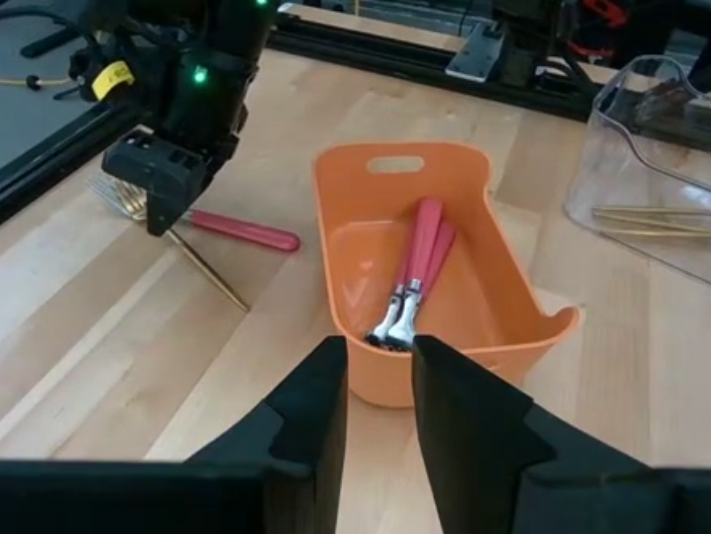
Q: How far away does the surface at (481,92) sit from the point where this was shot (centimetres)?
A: Estimated at 66 centimetres.
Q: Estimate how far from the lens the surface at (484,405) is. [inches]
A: 3 inches.
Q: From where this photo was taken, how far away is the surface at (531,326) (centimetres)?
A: Roughly 35 centimetres from the viewpoint.
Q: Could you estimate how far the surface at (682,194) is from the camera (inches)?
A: The surface at (682,194) sits about 20 inches away.
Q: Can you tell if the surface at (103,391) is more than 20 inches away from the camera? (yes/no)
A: no
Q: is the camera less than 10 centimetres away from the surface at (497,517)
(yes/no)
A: yes
